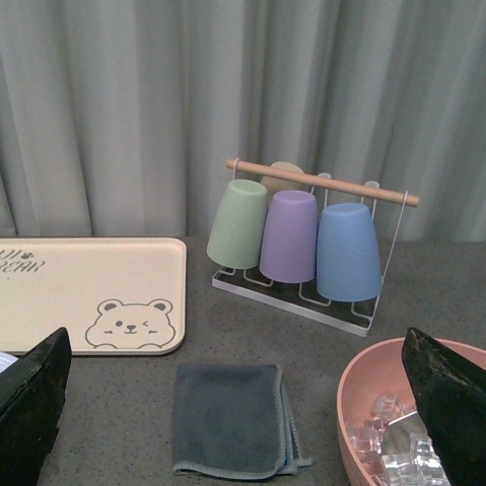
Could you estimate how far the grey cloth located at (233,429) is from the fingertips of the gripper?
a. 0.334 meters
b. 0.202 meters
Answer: a
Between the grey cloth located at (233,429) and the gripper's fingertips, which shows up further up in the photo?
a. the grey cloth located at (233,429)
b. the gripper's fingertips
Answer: b
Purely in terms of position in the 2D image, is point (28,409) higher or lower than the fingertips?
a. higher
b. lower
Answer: b
